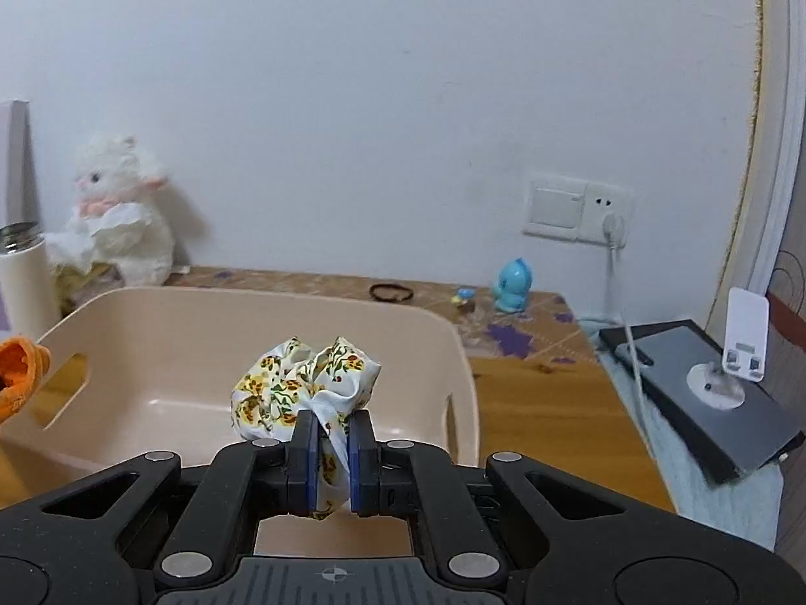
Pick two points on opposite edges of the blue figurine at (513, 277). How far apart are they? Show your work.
True size ≈ 7.5 cm
Edge pixels: (505, 312), (518, 257)
Size in pixels = sqrt((518 - 505)^2 + (312 - 257)^2) = 57 px
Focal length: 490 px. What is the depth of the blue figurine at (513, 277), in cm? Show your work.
Depth = focal length * true size / size in pixels = 490 * 7.5 / 57 = 64.5 cm
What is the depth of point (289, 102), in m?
0.603
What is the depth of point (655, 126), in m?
0.554
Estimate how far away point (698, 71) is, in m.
0.501
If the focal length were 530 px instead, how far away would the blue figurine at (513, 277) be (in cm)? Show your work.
Depth = focal length * true size / size in pixels = 530 * 7.5 / 57 = 69.7 cm
